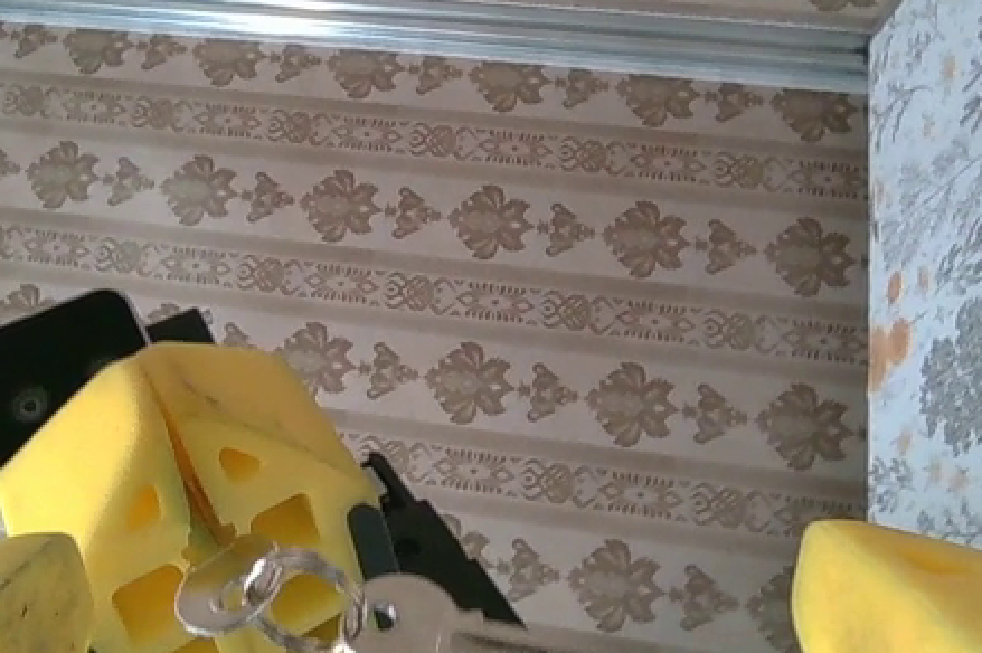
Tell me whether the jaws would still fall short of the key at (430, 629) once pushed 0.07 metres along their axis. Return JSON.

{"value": false}

